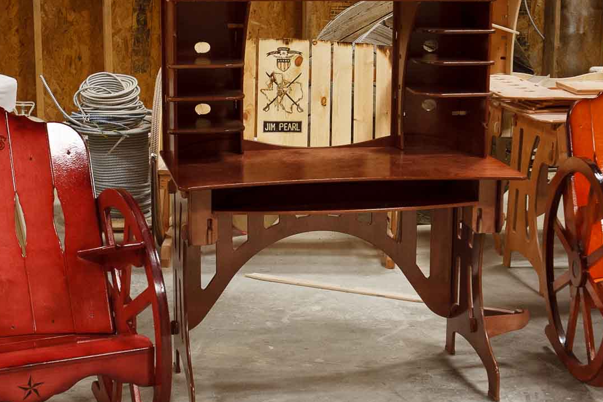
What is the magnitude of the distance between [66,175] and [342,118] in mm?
2359

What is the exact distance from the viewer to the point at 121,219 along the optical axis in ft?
23.0

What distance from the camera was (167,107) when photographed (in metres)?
4.28

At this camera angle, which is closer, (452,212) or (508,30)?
(452,212)

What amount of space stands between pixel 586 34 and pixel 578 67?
11.3 inches

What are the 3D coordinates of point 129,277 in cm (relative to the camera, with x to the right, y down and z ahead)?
(-61, 27, 387)

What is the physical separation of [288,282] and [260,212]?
1790mm

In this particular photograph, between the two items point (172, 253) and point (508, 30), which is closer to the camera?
point (172, 253)

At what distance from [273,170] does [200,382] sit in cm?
97

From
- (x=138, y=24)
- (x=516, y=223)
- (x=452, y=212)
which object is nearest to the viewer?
(x=452, y=212)

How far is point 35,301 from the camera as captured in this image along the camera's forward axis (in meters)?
3.90

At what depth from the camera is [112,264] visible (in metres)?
3.90

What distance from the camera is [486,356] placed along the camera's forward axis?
430 cm

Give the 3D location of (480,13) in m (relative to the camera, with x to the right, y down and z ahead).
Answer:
(0.71, -0.75, 4.32)

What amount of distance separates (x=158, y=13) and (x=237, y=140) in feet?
13.2

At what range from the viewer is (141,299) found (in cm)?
364

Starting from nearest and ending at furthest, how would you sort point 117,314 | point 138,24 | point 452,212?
point 117,314 → point 452,212 → point 138,24

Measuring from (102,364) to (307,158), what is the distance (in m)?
1.35

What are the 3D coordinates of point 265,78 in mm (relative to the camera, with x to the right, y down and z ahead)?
(-199, -673, 5981)

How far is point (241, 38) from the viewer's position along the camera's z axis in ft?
13.9

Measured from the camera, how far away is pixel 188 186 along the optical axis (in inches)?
152

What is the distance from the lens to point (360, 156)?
4465 mm

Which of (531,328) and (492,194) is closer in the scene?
(492,194)
